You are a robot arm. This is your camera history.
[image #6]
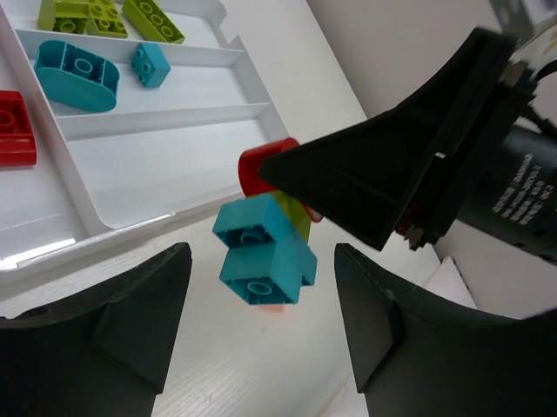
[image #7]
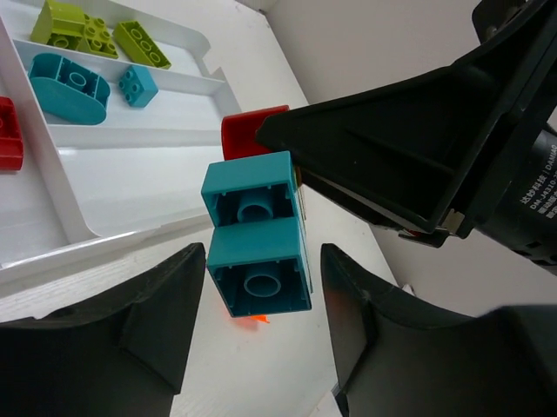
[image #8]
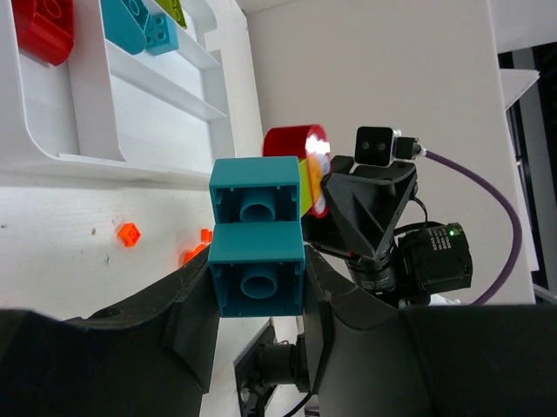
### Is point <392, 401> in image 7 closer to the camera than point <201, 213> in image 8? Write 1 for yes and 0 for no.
1

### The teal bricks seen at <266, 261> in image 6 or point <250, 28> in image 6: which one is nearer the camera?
The teal bricks seen at <266, 261> in image 6.

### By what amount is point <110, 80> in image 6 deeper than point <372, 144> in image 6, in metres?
0.145 m.

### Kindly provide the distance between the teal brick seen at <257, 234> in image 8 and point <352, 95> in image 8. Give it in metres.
0.770 m.

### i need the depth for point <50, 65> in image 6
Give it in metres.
0.281 m.

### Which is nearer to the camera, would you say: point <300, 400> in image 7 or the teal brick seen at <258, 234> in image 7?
The teal brick seen at <258, 234> in image 7.

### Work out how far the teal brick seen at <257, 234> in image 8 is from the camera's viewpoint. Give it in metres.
0.123 m.

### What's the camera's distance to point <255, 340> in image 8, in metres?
0.576 m.

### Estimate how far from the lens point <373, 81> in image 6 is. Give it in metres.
0.706 m.

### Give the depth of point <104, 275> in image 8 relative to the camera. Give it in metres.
0.280 m.

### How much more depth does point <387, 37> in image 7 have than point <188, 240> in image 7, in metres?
0.316 m.

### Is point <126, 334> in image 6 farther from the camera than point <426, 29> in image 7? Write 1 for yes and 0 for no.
0

